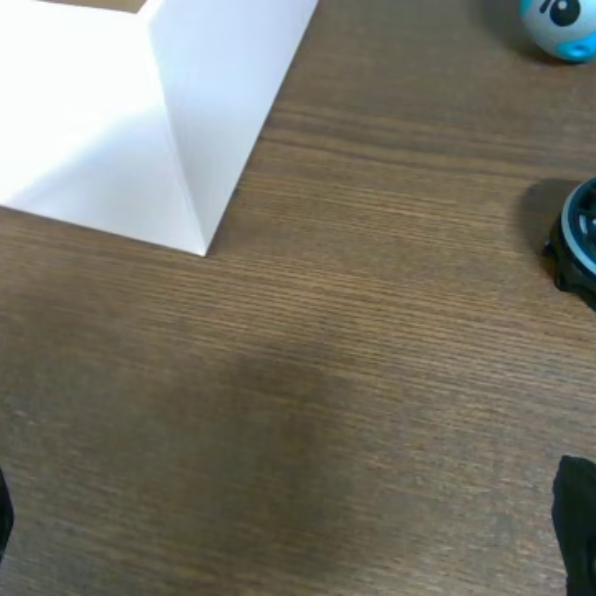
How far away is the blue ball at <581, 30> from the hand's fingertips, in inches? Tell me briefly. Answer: The gap from the gripper tips to the blue ball at <581, 30> is around 9.9 in.
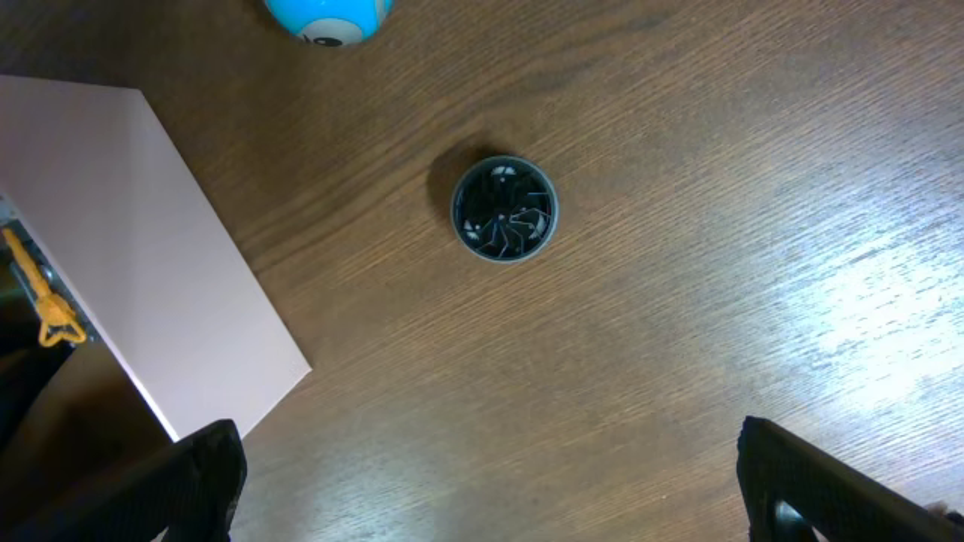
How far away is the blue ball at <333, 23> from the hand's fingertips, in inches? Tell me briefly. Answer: The gap from the gripper tips to the blue ball at <333, 23> is around 7.3 in.
